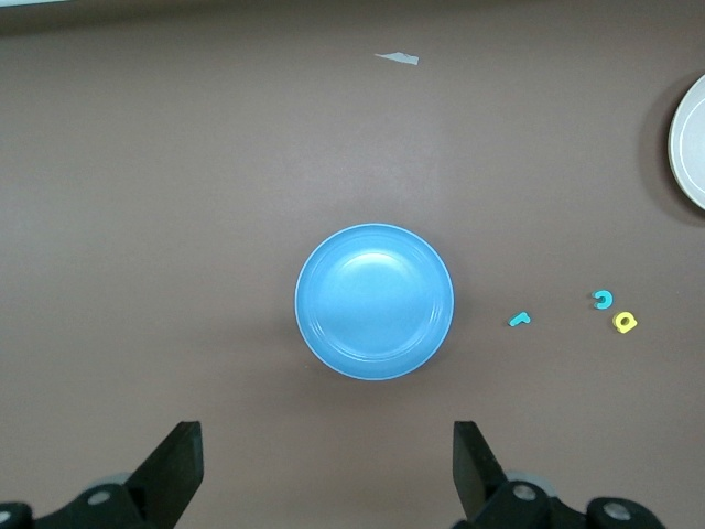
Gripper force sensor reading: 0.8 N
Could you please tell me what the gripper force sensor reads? It reads 0.8 N
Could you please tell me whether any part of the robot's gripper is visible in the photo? Yes, two dark gripper parts are visible at the bottom.
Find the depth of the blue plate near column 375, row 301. Somewhere near 547 millimeters.
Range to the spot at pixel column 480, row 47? It's about 525 millimeters away.
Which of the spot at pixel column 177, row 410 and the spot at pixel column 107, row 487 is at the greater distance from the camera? My answer is the spot at pixel column 177, row 410.
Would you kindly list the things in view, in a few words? Two plates, three small coloured pieces, a white scrap, gripper parts
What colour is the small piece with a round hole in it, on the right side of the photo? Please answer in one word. Yellow
